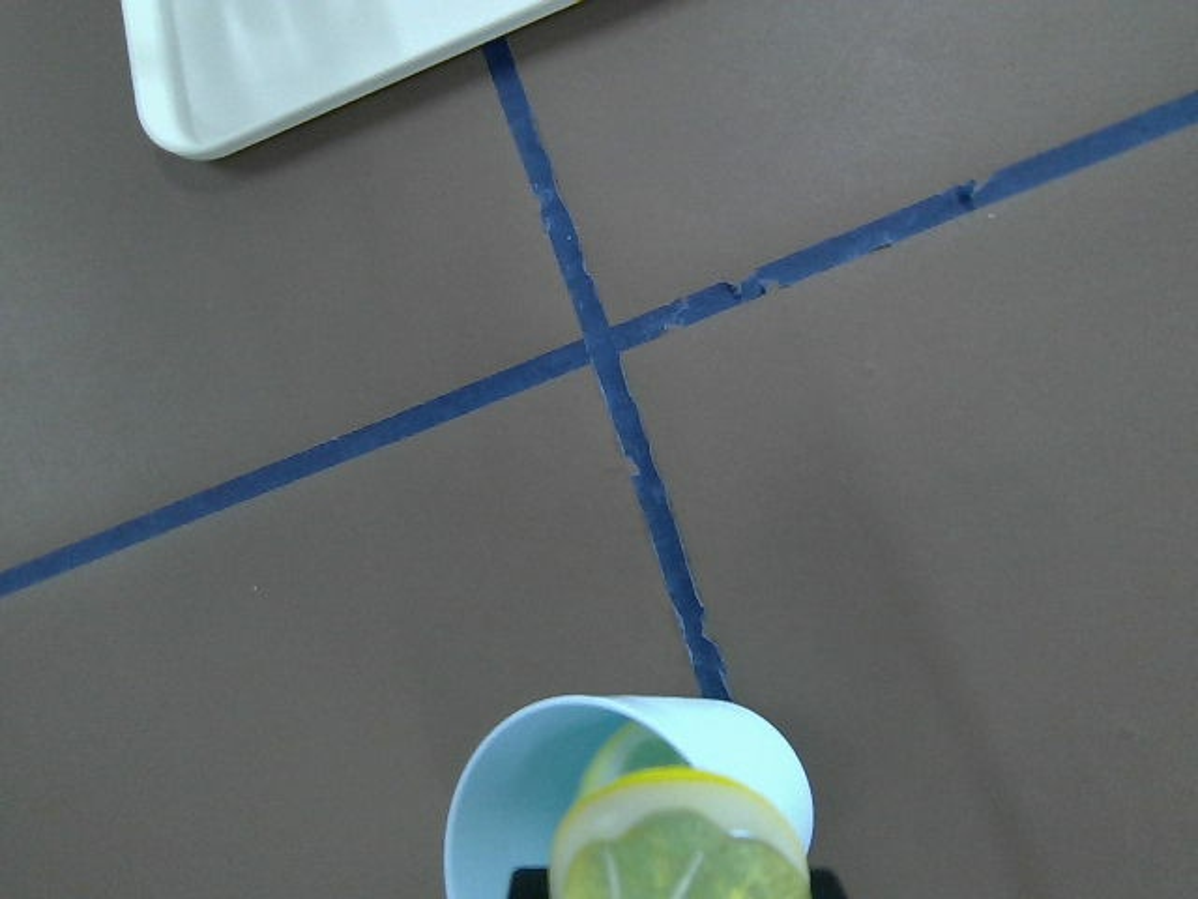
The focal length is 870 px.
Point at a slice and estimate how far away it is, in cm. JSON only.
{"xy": [667, 832], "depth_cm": 13.8}
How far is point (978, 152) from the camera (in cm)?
28.1
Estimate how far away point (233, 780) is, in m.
0.310
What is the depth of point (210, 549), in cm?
32.8
